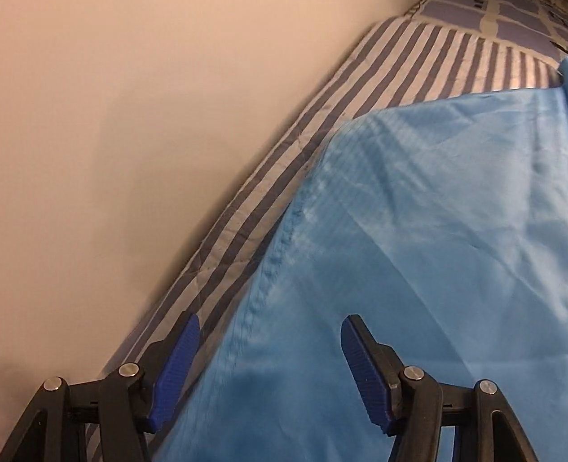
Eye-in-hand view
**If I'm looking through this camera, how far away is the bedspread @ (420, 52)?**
Close to 23.0 cm.

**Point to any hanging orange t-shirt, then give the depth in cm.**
I can't see the hanging orange t-shirt here.

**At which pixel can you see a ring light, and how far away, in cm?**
I don't see the ring light anywhere in the frame.

